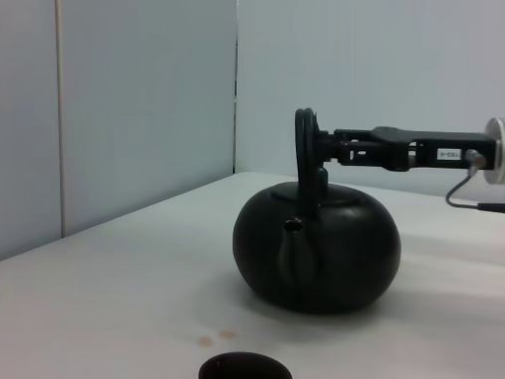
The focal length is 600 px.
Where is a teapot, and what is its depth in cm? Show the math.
Pixel: (318, 243)
Endpoints: (243, 276), (357, 189)
Size in the image = sqrt((357 - 243)**2 + (276 - 189)**2) = 143 px
True size ~ 11.2 cm
Distance = focal length * true size / size in the image = 600 * 11.2 / 143 = 47.0 cm
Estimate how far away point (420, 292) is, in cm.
51.2
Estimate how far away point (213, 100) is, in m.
0.908
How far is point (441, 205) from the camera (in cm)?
78.8
